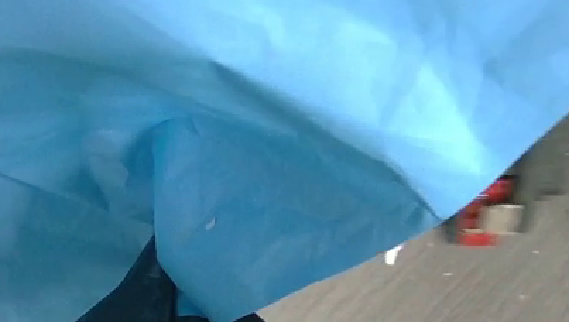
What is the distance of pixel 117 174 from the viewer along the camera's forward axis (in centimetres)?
16.1

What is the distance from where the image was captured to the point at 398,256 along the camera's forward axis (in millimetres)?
255

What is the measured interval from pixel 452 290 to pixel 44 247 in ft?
0.61

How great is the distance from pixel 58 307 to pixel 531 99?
13.2cm

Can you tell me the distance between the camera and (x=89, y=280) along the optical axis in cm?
17.0

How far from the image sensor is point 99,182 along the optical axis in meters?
0.16

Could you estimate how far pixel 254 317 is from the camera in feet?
0.31

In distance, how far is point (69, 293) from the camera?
0.554 ft

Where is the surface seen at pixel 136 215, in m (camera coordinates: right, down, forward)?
(-0.041, 0.015, 0.164)

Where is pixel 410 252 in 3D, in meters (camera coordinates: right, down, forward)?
(0.049, 0.037, 0.258)

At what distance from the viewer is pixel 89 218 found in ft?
0.54

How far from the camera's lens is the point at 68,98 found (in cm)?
15.1

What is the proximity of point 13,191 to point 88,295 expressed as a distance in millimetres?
39

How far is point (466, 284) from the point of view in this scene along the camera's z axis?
28.5 centimetres

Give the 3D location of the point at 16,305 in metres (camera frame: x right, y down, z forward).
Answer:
(-0.076, 0.041, 0.163)
